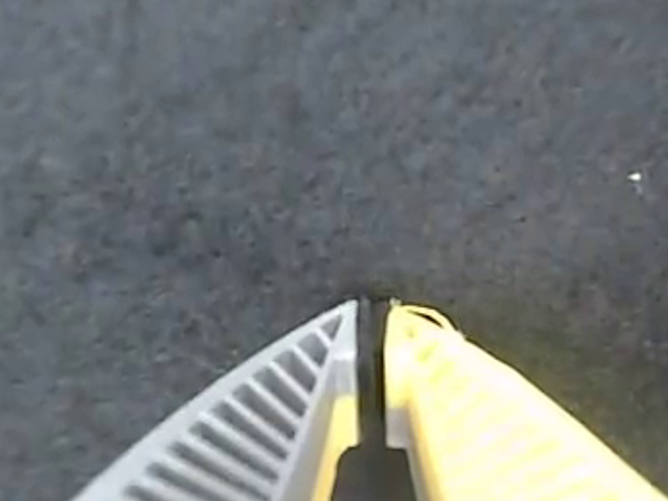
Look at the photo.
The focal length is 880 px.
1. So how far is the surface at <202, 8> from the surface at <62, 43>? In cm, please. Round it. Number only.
2
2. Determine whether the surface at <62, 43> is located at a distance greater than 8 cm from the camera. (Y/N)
Y.
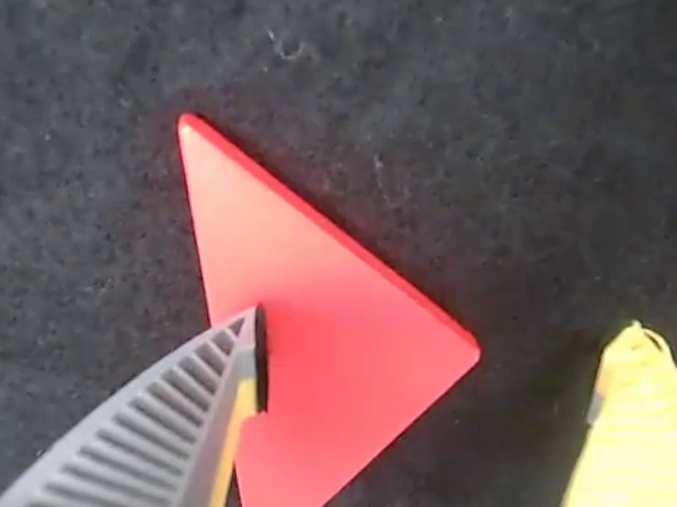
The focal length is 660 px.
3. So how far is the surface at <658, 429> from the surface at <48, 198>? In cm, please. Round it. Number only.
11
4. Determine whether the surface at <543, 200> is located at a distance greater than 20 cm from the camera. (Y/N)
N.
